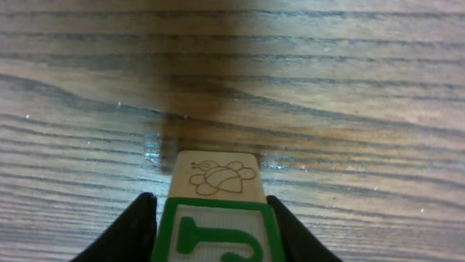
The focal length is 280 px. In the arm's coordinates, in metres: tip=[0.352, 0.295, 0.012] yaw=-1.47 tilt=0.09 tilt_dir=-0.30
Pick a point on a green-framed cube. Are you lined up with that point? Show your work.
Green-framed cube: at (215, 241)
Spot straight below the gripper: (215, 180)
Error right in the picture ≈ -0.001 m
Error up in the picture ≈ 0.012 m (measured parallel to the ground, though from here the point appears below the landing spot)
Picture right, in the arm's axes = (cos(yaw), sin(yaw)) = (cos(-1.47), sin(-1.47)) = (0.101, -0.995)
Picture up, in the arm's axes = (-sin(yaw), cos(yaw)) = (0.995, 0.101)
Move = error right * picture right + error up * picture up = -0.001 * (0.101, -0.995) + 0.012 * (0.995, 0.101) = (0.012, 0.002) m
New position = tip + move = (0.352, 0.295) + (0.012, 0.002) = (0.364, 0.297) m
Length of the move = sqrt(0.012^2 + 0.002^2) = 0.012 m
Lined up (within 0.02 m)? 0.012 < 0.02, so yes
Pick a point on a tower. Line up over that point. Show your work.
Tower: at (219, 174)
Spot straight below the gripper: (215, 180)
Error right in the picture ≈ 0.001 m
Error up in the picture ≈ 0.013 m
Picture right, in the arm's axes = (cos(yaw), sin(yaw)) = (cos(-1.47), sin(-1.47)) = (0.101, -0.995)
Picture up, in the arm's axes = (-sin(yaw), cos(yaw)) = (0.995, 0.101)
Move = error right * picture right + error up * picture up = 0.001 * (0.101, -0.995) + 0.013 * (0.995, 0.101) = (0.013, 0.000) m
New position = tip + move = (0.352, 0.295) + (0.013, 0.000) = (0.365, 0.295) m
Length of the move = sqrt(0.013^2 + 0.000^2) = 0.013 m
Lined up before moving (within 0.02 m)? 0.013 < 0.02, so yes
